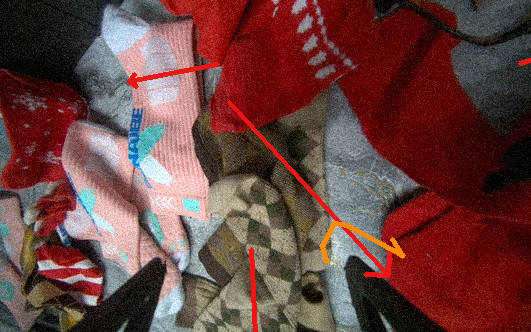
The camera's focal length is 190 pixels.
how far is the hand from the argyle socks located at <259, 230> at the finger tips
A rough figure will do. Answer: roughly 0.08 meters
